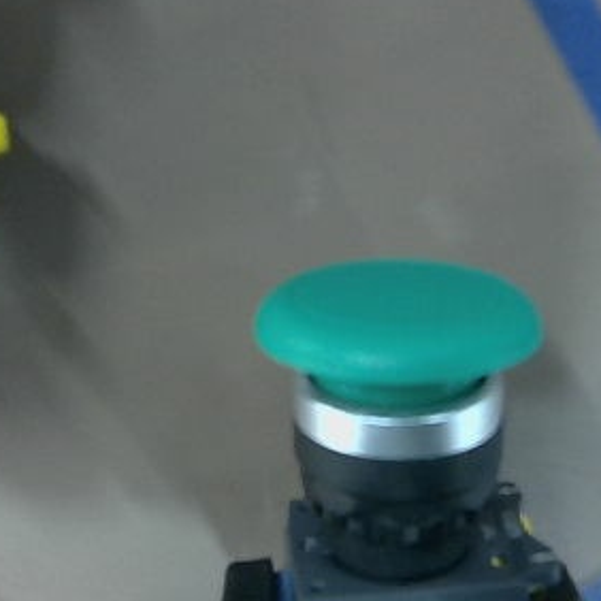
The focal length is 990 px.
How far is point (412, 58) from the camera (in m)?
0.161
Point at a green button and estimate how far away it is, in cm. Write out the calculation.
Position in the image: (393, 335)
Endpoints: (256, 335), (540, 335)
Span in pixels = 540 − 256 = 284 px
Actual span ≈ 3.9 cm
Distance = focal length × actual span ÷ span in pixels = 990 × 3.9 ÷ 284 = 13.6 cm
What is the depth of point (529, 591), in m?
0.140
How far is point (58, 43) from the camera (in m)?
0.153
